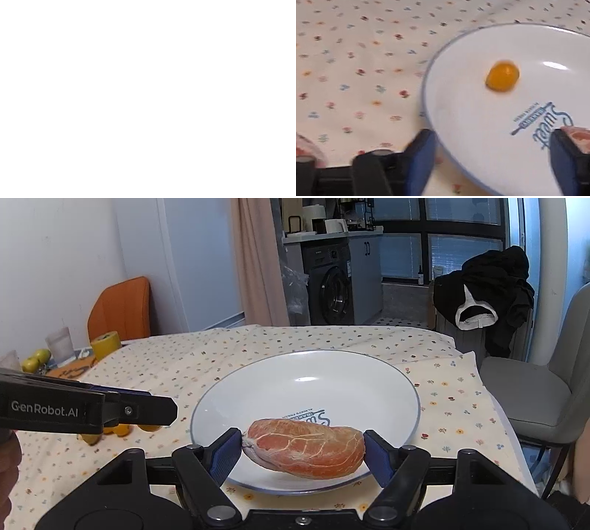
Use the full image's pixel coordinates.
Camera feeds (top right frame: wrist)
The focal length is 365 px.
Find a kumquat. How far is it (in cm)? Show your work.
Location: (501, 75)
Edges: (495, 91), (511, 61)
Size in pixels = sqrt((511 - 495)**2 + (91 - 61)**2) = 34 px
Actual size ~ 2.9 cm
Depth = focal length * actual size / size in pixels = 365 * 2.9 / 34 = 31.1 cm
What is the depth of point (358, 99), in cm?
28.1
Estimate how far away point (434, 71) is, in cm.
27.3
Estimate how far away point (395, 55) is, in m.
0.339
